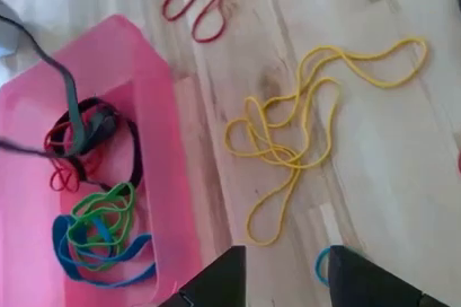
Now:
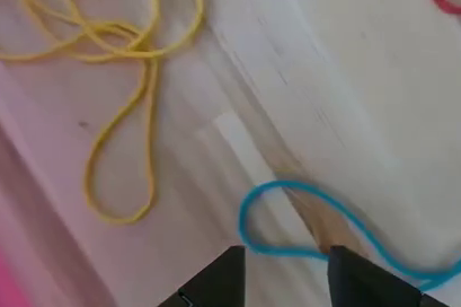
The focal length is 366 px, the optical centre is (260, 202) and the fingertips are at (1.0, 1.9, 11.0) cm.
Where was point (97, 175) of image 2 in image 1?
[254, 219]
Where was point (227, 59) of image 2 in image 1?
[335, 177]
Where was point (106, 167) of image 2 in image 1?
[259, 216]
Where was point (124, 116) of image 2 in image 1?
[276, 193]
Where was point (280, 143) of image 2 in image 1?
[350, 226]
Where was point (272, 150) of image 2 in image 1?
[345, 229]
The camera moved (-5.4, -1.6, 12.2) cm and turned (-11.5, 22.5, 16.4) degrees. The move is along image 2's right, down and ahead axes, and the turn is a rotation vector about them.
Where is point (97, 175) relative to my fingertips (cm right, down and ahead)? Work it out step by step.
Same point in image 1: (254, 219)
Lens distortion: small
Corrected for the turn = (254, 219) rotated by (11.5, -22.5, -16.4) degrees = (97, 167)
Parallax in y = 167 - 175 = -8 px, too small to triangulate
Depth by eye: about 15.7 cm
Right of the camera = (x - centre x) * depth / focal length = (97 - 260) * 15.7 / 366 = -7.0 cm
Down from the camera = (y - centre y) * depth / focal length = (175 - 202) * 15.7 / 366 = -1.2 cm
From the fingertips = (right, down, depth) - fingertips = (-7.0, -1.2, 15.7) - (1.0, 1.9, 11.0) = (-8.0, -3.1, 4.7) cm
Would closing now pinch that exact spot? no
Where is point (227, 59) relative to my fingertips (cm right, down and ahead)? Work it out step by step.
Same point in image 1: (335, 177)
Lens distortion: small
Corrected for the turn = (335, 177) rotated by (11.5, -22.5, -16.4) degrees = (169, 101)
Parallax in x = 169 - 227 = -58 px
Pixels from centre = 169 - 260 = -91 px
Depth = (focal length * move right - pixels from centre * move ahead) / parallax = (366 * (-5.4) - (-91) * 12.2) / (-58) = (-1976.4 - (-1110.2)) / (-58) = -866.2 / (-58) = 14.9 cm
Right of the camera = (x - centre x) * depth / focal length = (227 - 260) * 14.9 / 366 = -1.3 cm
Down from the camera = (y - centre y) * depth / focal length = (59 - 202) * 14.9 / 366 = -5.8 cm
From the fingertips = (right, down, depth) - fingertips = (-1.3, -5.8, 14.9) - (1.0, 1.9, 11.0) = (-2.3, -7.7, 3.9) cm
Would closing now pinch that exact spot? no
